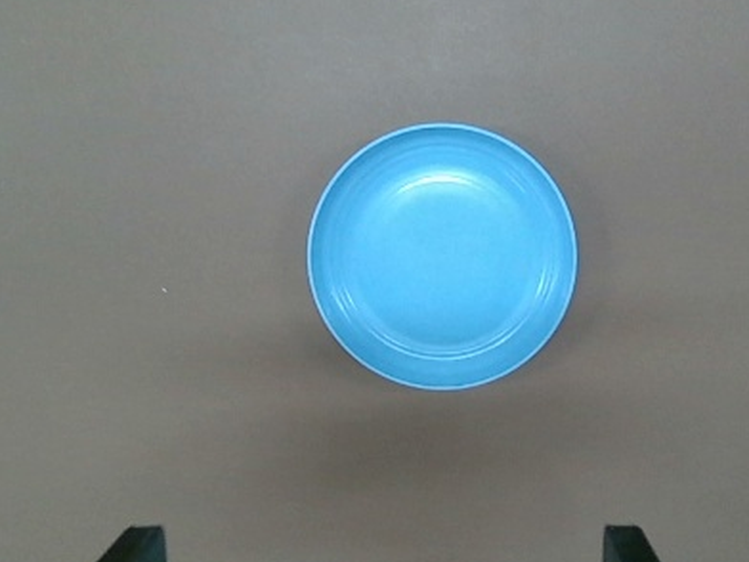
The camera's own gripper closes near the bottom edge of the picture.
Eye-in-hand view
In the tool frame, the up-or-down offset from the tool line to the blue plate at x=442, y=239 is 4.5 centimetres up.
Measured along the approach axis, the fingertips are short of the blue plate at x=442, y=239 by 39.7 centimetres.
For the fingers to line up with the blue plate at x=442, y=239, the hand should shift 1.6 centimetres right.
